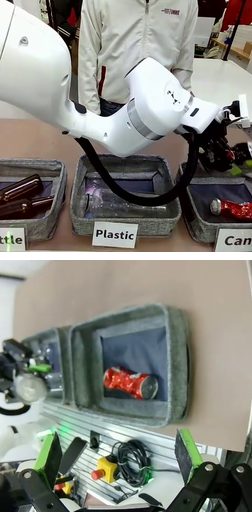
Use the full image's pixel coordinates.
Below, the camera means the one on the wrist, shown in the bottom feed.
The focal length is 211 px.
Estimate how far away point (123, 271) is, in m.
0.501
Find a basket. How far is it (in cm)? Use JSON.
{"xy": [179, 367], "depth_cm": 35.4}
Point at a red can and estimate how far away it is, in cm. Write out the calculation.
Position in the image: (130, 381)
Opposite edges: (128, 394), (133, 373)
Span in pixels = sqrt((133 - 128)^2 + (394 - 373)^2) = 22 px
Actual span ≈ 4.6 cm
Distance from the camera = focal length * actual span / span in pixels = 211 * 4.6 / 22 = 44.1 cm
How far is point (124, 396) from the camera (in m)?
0.511
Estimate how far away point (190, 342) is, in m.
0.386
